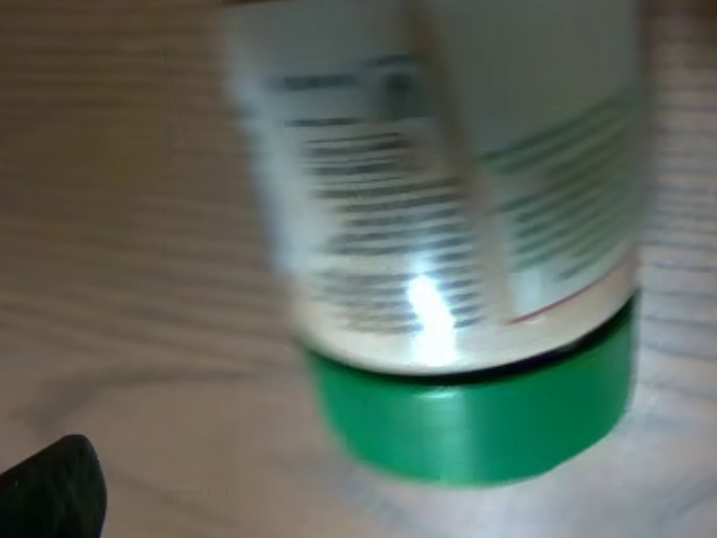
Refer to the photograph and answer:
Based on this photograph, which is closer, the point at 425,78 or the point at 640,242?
the point at 425,78

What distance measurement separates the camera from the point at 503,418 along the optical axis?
0.330 feet

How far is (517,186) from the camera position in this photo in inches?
3.28

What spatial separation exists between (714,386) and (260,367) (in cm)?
12.8

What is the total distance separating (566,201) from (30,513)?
8.0 centimetres

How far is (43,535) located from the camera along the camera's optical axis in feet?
0.279

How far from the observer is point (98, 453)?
0.240m

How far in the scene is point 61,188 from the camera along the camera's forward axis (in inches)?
7.40

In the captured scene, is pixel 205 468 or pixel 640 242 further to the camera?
pixel 205 468

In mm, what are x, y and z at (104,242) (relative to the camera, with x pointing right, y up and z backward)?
(-75, 8, -193)

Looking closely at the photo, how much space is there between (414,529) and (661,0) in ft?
0.564

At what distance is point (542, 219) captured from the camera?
8.5cm

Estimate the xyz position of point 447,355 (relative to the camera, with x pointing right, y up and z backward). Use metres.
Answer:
(0.014, -0.013, -0.095)

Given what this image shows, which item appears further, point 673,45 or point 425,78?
point 673,45

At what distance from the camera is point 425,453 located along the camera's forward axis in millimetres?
110

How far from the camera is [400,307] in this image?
0.093m

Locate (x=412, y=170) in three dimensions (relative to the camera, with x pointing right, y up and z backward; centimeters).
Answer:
(0.7, 1.3, -8.3)

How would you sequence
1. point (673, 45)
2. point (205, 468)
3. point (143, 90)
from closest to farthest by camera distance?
point (673, 45) < point (143, 90) < point (205, 468)

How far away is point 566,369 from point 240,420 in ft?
0.451

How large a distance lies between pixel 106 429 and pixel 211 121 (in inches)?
5.07

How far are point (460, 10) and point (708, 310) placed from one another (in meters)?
0.108

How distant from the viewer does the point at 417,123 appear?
0.265 feet

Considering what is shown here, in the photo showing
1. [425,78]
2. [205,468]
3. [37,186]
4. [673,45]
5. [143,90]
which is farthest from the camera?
[205,468]
